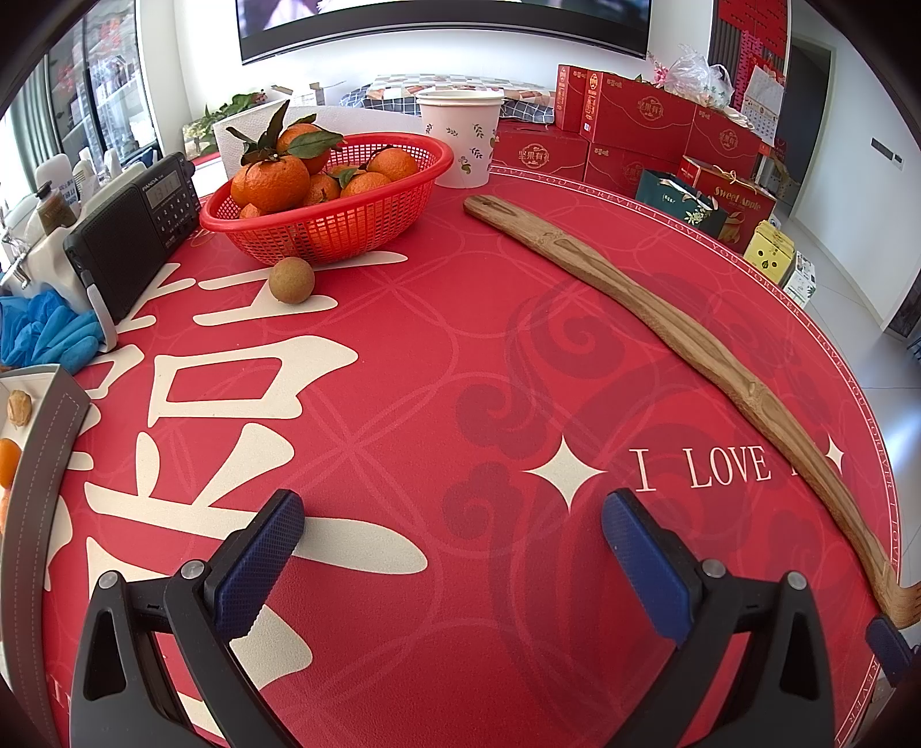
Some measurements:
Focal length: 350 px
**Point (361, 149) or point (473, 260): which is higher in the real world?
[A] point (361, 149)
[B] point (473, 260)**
A

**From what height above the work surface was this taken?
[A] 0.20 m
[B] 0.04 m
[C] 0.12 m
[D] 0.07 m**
C

